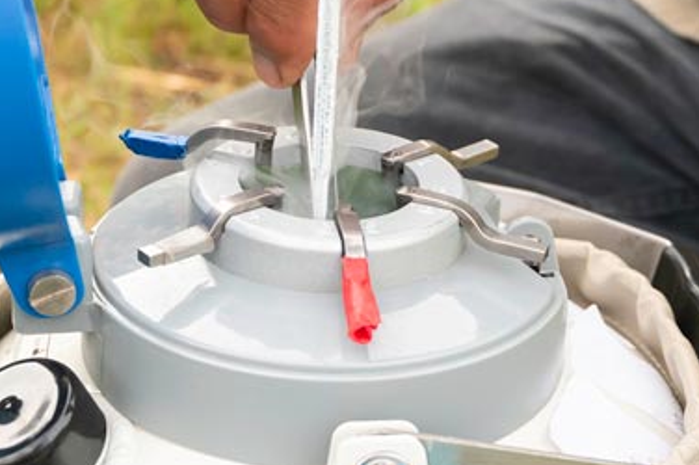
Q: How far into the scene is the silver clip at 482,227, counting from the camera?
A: 69.6cm
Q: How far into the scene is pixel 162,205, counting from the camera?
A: 74.5cm
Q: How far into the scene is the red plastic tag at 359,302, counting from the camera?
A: 65.4cm
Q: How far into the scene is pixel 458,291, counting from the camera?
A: 68.5cm
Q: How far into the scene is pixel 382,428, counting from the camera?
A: 64.4cm
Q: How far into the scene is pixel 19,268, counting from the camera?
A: 65.6cm
